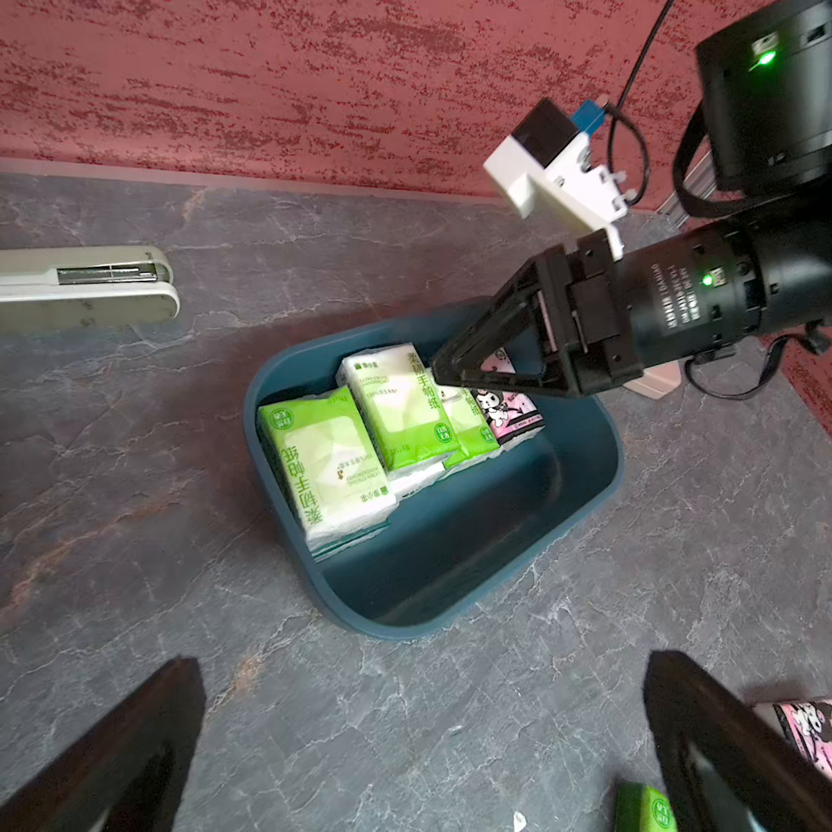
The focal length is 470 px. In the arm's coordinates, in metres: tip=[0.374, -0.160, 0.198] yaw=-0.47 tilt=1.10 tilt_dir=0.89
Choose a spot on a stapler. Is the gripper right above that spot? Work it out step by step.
Stapler: at (71, 289)
Where the gripper would land: (286, 720)
Error right in the image: about -0.160 m
Error up in the image: about 0.198 m
Image right, in the arm's axes = (cos(yaw), sin(yaw)) = (cos(-0.47), sin(-0.47)) = (0.892, -0.453)
Image up, in the arm's axes = (-sin(yaw), cos(yaw)) = (0.453, 0.892)
Move = error right * image right + error up * image up = -0.160 * (0.892, -0.453) + 0.198 * (0.453, 0.892) = (-0.053, 0.249) m
Goal = tip + move = (0.374, -0.160) + (-0.053, 0.249) = (0.321, 0.089) m
Length of the move = sqrt((-0.053)^2 + 0.249^2) = 0.255 m
Lined up (within 0.02 m)? 0.255 >= 0.02, so no
